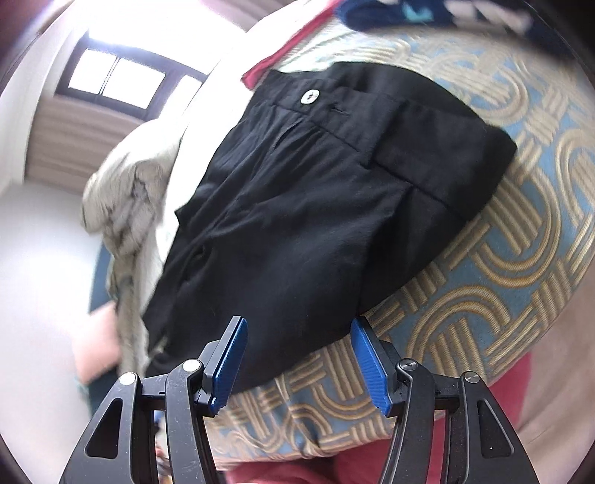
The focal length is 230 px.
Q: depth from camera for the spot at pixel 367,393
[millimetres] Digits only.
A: 114
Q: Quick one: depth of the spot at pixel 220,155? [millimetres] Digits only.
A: 319
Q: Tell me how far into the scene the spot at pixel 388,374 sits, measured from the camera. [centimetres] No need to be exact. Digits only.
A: 7
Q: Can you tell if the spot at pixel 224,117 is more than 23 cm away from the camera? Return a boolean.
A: true
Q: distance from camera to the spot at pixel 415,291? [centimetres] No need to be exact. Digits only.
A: 11
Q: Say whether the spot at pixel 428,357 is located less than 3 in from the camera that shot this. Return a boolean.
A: false
